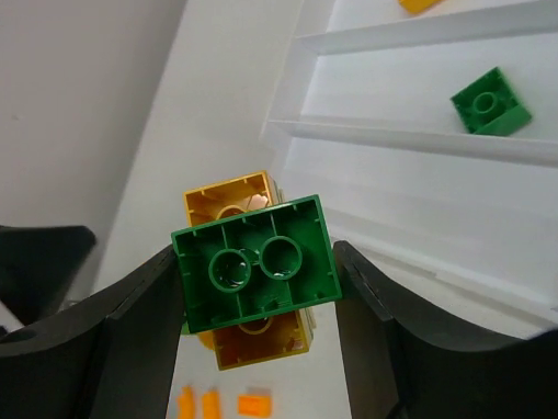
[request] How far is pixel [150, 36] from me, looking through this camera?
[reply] Its depth is about 72.4 cm.
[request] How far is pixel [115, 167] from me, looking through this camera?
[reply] Its depth is about 74.1 cm.
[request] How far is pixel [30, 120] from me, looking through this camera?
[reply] Its depth is about 64.1 cm.
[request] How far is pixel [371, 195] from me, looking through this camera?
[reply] Its depth is about 32.4 cm.
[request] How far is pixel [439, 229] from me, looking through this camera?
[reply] Its depth is about 27.8 cm.
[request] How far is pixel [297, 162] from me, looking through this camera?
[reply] Its depth is about 39.5 cm.
